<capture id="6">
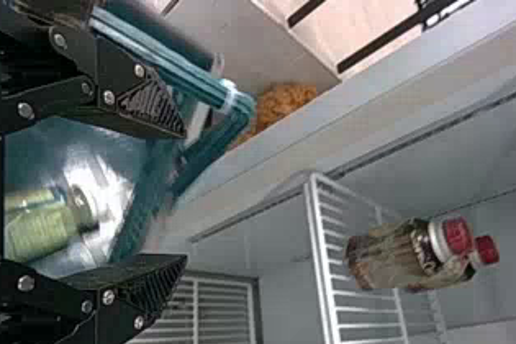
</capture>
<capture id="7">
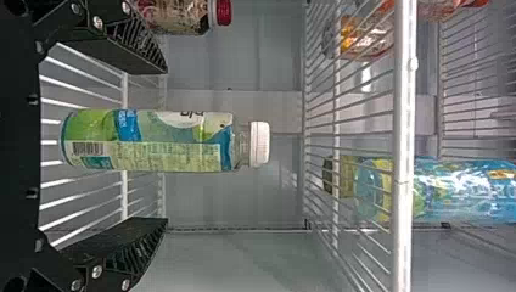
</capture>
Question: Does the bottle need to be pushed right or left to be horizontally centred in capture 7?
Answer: right

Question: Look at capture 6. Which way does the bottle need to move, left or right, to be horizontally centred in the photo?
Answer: left

